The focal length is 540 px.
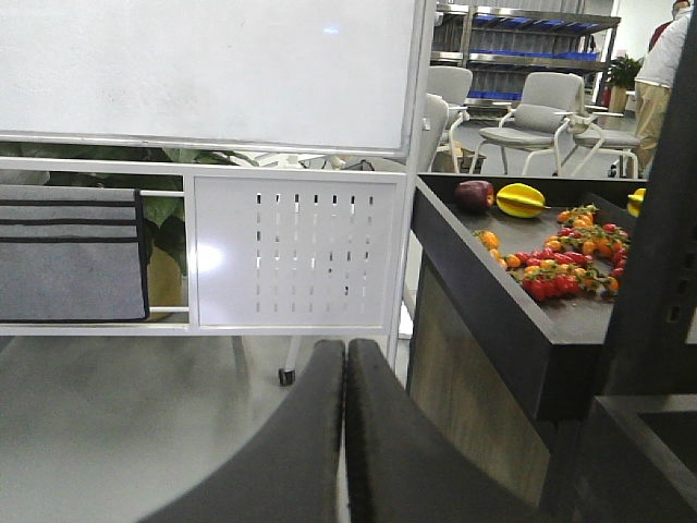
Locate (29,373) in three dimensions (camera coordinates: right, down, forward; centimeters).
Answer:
(-98.1, 39.8, 169.3)

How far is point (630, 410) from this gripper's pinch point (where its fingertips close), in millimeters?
453

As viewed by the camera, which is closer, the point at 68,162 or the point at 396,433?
the point at 396,433

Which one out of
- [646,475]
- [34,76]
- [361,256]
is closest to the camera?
[646,475]

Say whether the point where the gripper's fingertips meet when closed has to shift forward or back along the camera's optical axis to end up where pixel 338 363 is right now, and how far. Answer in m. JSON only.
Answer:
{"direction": "back", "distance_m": 0.018}

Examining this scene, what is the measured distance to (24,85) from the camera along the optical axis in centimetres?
98.6

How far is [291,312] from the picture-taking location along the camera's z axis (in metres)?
1.223

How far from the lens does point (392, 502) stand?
6.1cm

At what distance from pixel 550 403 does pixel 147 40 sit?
88.7cm

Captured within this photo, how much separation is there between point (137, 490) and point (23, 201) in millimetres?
721

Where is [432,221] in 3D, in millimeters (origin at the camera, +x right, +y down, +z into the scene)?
(167, -45, 1028)

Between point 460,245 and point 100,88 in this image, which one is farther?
point 100,88

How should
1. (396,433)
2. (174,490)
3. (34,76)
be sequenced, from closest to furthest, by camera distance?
1. (396,433)
2. (34,76)
3. (174,490)

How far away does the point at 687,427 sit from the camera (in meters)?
0.484

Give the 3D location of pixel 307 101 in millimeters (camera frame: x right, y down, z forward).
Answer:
(-74, -280, 1055)

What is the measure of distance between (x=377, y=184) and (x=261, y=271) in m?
0.315

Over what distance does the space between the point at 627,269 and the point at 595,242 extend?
0.518 meters

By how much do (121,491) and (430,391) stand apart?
0.769 m

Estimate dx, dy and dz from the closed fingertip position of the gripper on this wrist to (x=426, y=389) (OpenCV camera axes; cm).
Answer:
(17.7, 28.7, 106.4)

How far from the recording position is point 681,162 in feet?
1.478

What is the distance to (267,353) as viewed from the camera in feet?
6.153

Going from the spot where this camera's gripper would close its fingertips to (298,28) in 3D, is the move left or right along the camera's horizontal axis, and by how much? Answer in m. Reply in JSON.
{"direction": "left", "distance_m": 0.087}

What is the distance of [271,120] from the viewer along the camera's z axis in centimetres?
106.0

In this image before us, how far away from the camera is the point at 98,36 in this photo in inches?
38.20

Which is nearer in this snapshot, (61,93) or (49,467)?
(61,93)

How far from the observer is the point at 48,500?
124.7 centimetres

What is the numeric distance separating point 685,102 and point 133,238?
974 mm
